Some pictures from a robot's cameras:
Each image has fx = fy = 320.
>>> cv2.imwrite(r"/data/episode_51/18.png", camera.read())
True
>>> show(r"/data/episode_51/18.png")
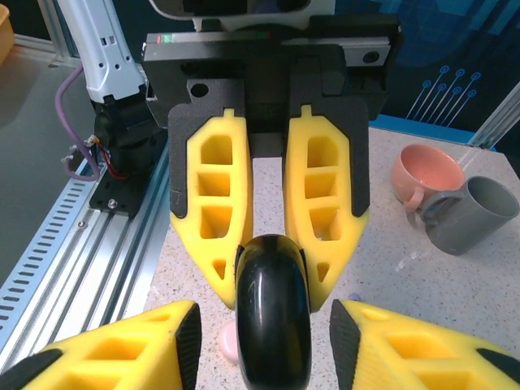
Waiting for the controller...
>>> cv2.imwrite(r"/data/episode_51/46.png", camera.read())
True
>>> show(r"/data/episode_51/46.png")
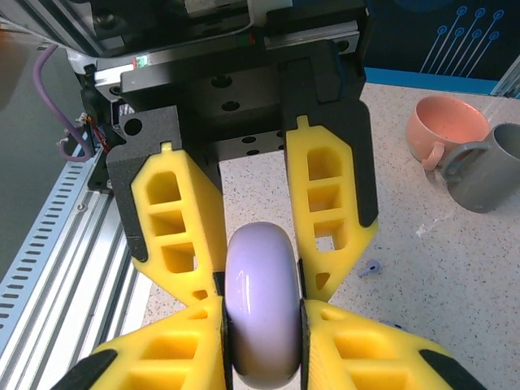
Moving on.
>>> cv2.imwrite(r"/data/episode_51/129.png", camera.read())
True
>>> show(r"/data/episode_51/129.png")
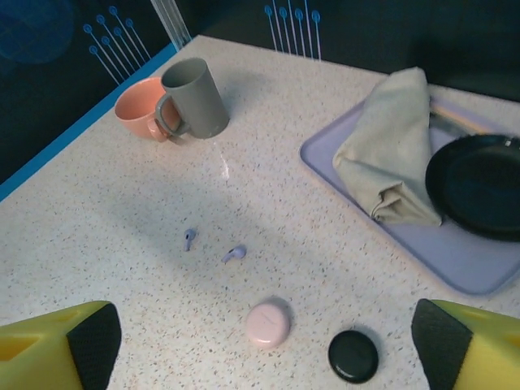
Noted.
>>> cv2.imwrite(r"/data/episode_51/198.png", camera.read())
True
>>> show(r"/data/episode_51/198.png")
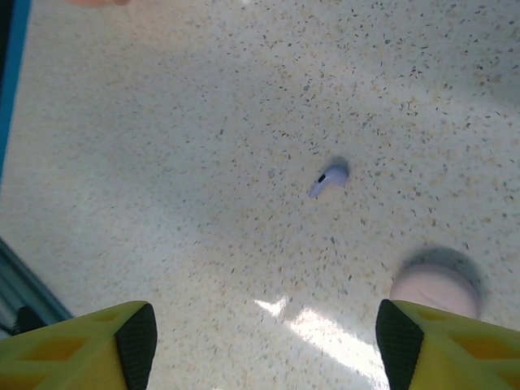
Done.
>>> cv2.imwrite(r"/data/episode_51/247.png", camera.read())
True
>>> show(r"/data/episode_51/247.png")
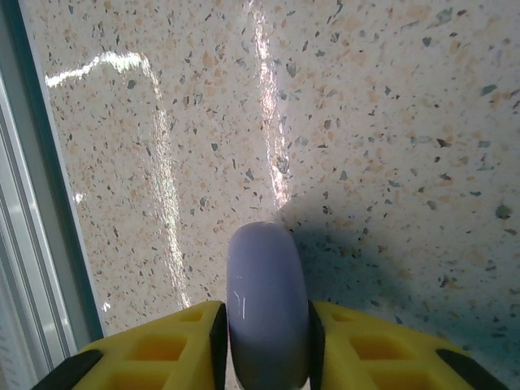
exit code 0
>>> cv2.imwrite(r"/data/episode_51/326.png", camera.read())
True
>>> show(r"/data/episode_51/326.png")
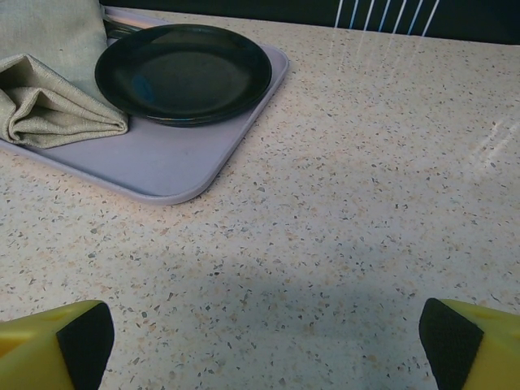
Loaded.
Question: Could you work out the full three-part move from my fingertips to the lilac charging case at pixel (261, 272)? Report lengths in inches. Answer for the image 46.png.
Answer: left 0.0 inches; up 0.7 inches; back 0.1 inches

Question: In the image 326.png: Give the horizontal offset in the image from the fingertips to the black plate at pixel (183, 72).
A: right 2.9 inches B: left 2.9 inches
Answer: B

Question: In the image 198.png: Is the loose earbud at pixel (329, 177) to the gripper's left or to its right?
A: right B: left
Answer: A

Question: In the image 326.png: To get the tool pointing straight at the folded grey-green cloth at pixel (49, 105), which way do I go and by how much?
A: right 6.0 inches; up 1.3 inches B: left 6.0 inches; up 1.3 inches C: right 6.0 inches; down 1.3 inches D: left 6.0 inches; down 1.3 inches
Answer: B

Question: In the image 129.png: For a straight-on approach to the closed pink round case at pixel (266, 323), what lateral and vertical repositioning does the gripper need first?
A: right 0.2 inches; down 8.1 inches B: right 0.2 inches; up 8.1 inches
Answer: A

